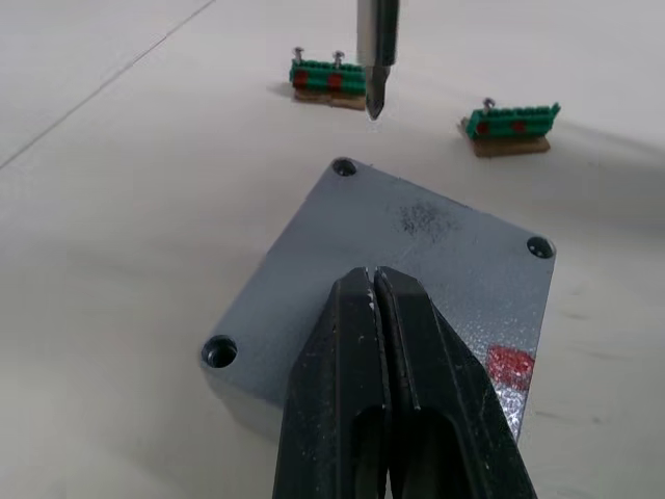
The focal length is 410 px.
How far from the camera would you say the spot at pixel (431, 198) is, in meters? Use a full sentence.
Measured from the camera, the spot at pixel (431, 198) is 0.131 m away.
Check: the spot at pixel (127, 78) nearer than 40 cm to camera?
Yes.
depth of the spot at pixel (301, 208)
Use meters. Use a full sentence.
The distance from the camera to the spot at pixel (301, 208) is 0.125 m.
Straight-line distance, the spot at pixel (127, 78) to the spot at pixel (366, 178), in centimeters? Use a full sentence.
The real-world distance between the spot at pixel (127, 78) and the spot at pixel (366, 178) is approximately 18.6 cm.
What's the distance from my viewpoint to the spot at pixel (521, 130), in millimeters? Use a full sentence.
The distance from the camera to the spot at pixel (521, 130) is 228 mm.
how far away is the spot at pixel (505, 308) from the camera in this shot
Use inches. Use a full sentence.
From where the picture was taken, the spot at pixel (505, 308) is about 4.3 in away.
